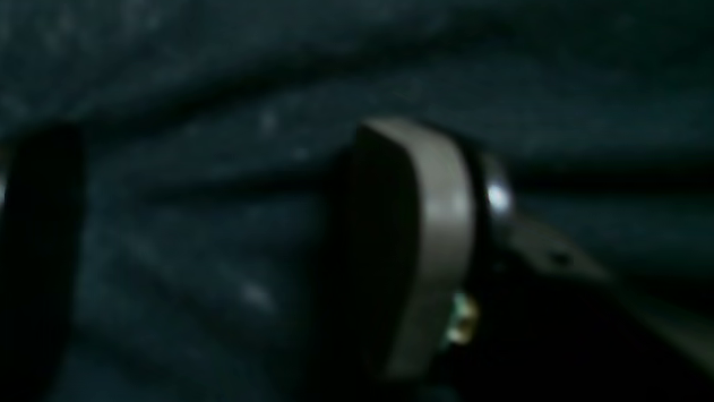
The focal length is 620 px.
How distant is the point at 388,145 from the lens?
0.09 m

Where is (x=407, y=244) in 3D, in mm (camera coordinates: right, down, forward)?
(6, 6, 86)

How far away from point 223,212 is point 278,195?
0.40 inches

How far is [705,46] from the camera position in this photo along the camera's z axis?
0.468ft

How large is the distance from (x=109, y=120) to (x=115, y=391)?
0.05 metres

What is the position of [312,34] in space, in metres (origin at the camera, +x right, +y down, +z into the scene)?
(-0.009, -0.031, 0.116)

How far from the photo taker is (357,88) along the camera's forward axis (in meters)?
0.11

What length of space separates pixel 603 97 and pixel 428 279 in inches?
2.84

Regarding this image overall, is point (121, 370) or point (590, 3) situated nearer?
point (121, 370)

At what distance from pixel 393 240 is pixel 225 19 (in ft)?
0.18

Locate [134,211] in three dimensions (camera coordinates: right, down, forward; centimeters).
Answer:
(-3.9, 0.2, 10.2)

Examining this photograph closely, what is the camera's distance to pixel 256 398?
0.341 ft

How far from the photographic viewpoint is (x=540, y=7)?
13.4cm

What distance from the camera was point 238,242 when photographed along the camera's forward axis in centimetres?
10.6

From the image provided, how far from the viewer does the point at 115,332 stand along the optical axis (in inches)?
3.90

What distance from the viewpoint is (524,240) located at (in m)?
0.09

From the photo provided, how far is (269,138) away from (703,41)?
94 millimetres

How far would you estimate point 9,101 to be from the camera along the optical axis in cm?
9.9
